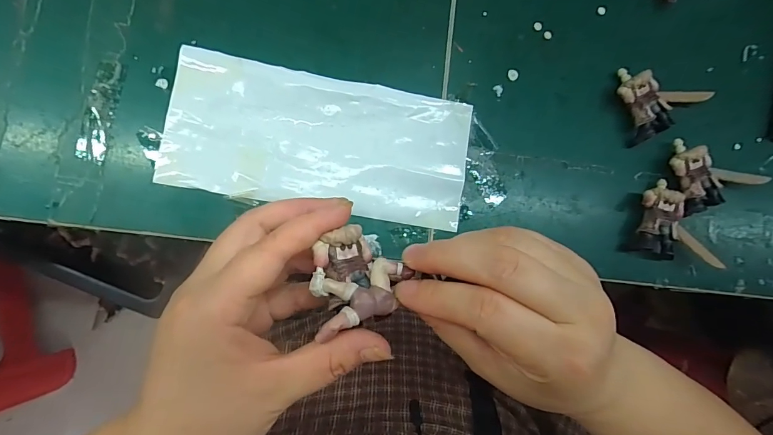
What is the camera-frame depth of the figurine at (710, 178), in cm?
32.0
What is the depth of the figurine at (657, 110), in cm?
31.7
